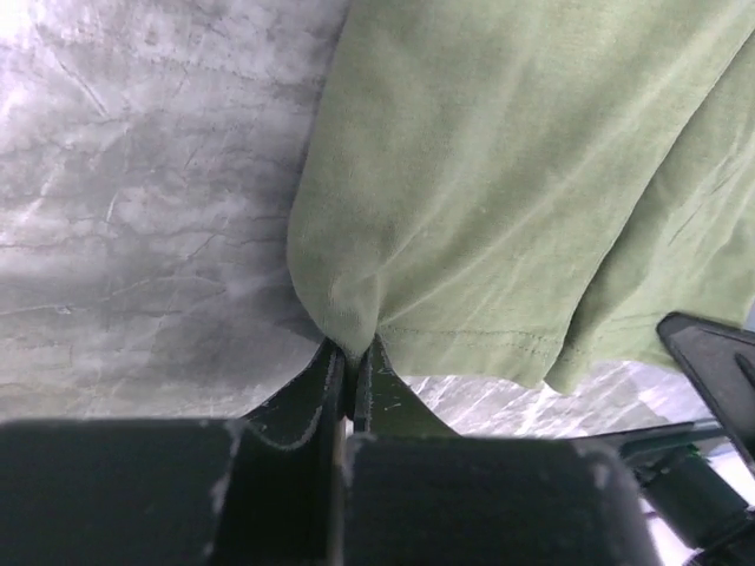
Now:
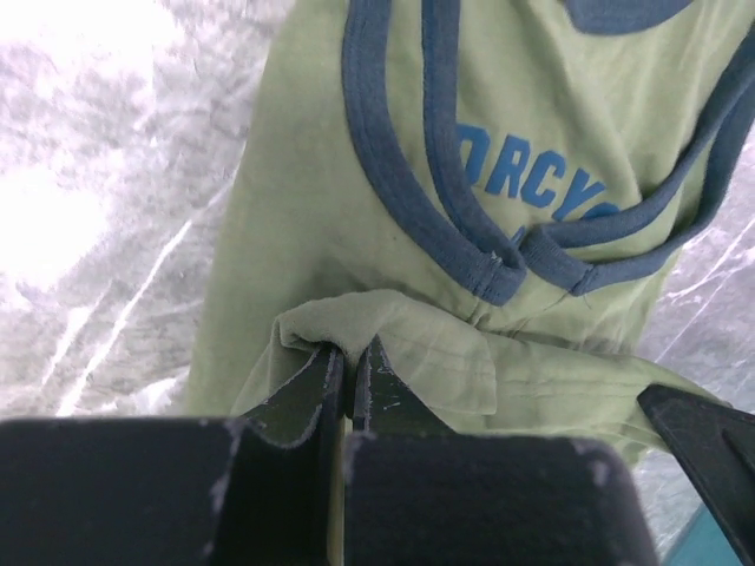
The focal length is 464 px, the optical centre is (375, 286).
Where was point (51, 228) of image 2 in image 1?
out of view
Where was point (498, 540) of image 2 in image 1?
on the gripper
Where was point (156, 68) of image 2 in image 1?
out of view
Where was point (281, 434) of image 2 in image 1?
on the gripper
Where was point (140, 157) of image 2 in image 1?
out of view
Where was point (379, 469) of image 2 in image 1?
on the gripper
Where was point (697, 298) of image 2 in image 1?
out of view
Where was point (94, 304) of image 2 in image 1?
out of view
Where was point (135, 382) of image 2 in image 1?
out of view
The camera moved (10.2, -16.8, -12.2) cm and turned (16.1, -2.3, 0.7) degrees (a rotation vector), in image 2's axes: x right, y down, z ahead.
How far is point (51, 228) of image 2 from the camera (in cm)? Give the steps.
Same point in image 1: out of view, so can't triangulate
Depth by eye ≈ 15.4 cm
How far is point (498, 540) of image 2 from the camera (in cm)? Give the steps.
Same point in image 1: it moves with the camera, so can't triangulate
Depth by eye ≈ 2.9 cm
